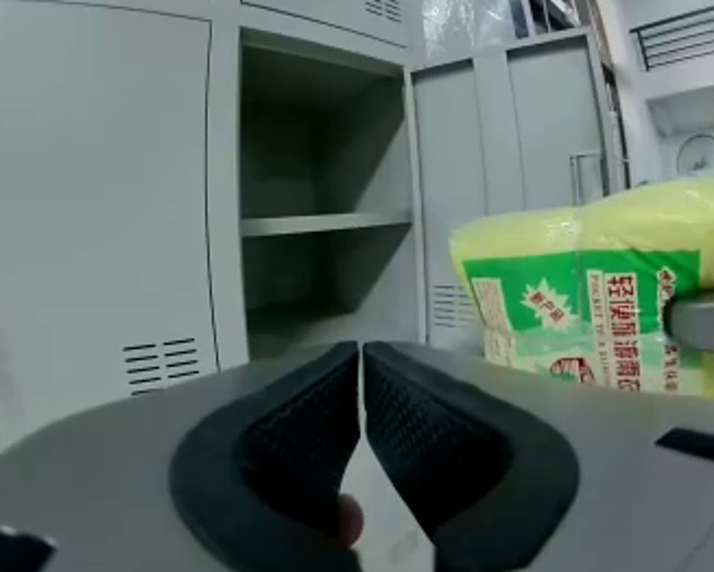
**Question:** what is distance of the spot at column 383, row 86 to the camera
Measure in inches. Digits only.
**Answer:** 18.8

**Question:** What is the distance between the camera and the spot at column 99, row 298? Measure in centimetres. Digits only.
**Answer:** 24.9

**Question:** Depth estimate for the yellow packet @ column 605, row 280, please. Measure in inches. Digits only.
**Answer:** 6.0

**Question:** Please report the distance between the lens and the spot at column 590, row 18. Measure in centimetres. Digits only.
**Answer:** 318.8

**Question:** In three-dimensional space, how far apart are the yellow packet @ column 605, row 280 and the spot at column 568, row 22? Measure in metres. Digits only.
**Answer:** 4.116

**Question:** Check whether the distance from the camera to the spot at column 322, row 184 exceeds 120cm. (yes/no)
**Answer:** no

